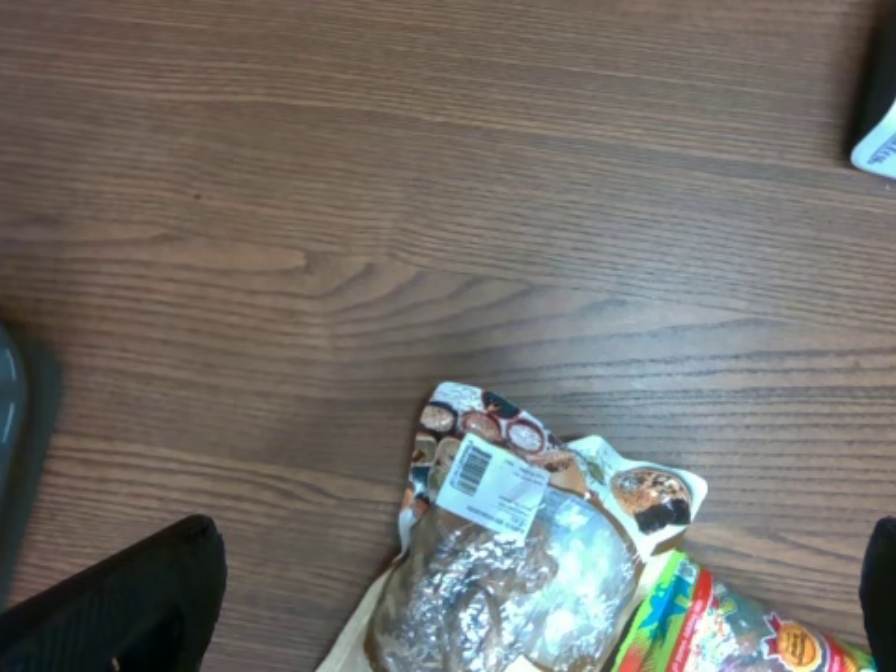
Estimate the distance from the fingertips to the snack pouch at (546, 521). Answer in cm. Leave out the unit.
21.6

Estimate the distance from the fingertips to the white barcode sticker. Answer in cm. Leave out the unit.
21.6

